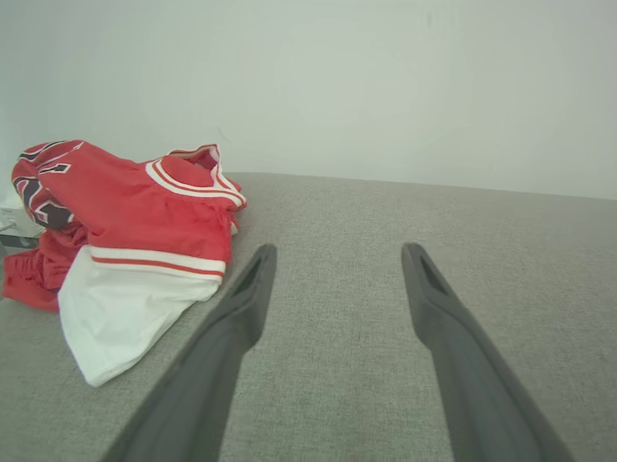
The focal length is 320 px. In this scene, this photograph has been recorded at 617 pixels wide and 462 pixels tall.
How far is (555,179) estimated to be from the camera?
0.59m

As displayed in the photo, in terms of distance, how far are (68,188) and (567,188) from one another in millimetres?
809

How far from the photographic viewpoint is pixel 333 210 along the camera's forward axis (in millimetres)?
374

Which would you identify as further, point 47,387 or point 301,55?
point 301,55

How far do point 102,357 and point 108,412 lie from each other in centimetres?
3.7

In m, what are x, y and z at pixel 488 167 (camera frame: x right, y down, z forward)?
(0.371, -0.132, 0.609)

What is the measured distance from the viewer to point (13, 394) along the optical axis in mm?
203

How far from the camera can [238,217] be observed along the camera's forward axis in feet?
1.22

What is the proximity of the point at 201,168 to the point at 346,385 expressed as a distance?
0.950 feet

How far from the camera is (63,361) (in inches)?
8.69

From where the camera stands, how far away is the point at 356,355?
208 millimetres

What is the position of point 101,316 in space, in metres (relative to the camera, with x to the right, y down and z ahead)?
(-0.145, 0.061, 0.224)

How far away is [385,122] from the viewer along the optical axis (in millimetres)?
611

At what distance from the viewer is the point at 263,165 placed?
698mm

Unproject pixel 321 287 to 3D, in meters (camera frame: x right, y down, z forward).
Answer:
(0.011, 0.048, 0.261)

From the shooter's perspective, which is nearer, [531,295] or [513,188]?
[531,295]

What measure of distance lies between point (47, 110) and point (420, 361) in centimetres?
93.4

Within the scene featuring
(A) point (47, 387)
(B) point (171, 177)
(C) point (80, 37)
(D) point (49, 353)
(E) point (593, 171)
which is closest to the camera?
(A) point (47, 387)

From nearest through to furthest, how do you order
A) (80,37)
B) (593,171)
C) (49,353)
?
(49,353), (593,171), (80,37)

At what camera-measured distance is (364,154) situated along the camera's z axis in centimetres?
64.6

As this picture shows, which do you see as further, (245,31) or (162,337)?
(245,31)

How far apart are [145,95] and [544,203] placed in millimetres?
763

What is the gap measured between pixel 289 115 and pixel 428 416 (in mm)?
591
